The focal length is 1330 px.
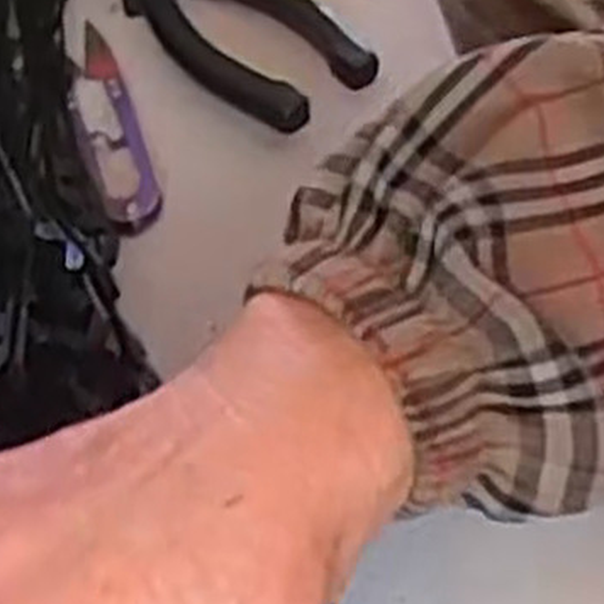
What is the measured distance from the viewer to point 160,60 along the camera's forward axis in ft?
1.49

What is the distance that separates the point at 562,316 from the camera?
0.29m

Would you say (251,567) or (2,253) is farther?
(2,253)

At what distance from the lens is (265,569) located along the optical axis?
0.851ft

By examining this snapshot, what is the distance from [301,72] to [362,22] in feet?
0.14

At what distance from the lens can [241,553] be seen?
25.9 centimetres

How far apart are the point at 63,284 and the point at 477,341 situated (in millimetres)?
144

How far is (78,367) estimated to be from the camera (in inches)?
14.10

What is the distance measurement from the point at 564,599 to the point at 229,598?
108 millimetres

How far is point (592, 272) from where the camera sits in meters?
0.29

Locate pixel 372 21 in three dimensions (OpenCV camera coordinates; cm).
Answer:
(2.5, -10.0, 46.8)

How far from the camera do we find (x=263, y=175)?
424 millimetres

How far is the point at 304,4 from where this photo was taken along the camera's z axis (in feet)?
1.50

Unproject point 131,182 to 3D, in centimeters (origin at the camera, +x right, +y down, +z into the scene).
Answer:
(-5.4, -3.8, 41.8)

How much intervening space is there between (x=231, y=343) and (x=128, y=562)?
54 mm

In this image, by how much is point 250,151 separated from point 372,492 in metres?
0.19

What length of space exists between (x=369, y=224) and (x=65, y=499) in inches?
3.43

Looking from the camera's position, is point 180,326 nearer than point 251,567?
No

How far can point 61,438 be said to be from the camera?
29.1cm

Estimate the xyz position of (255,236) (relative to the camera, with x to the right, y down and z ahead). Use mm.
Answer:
(-14, -20, 409)
